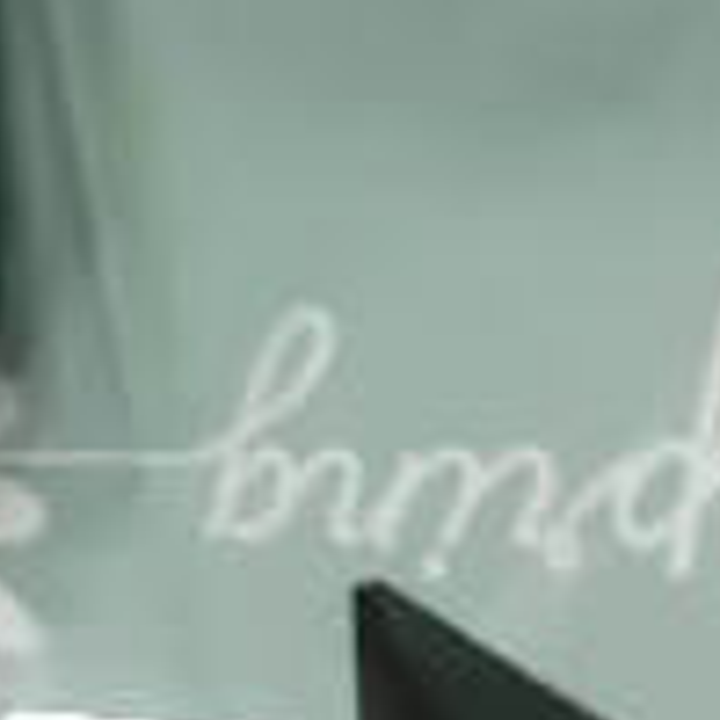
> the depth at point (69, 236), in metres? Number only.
0.270
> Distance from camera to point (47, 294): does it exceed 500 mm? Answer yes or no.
No.
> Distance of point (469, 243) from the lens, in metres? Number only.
0.236
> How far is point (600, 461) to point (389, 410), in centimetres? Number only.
3.2
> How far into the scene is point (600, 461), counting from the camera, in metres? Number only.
0.238
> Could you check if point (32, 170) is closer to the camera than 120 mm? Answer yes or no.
No.
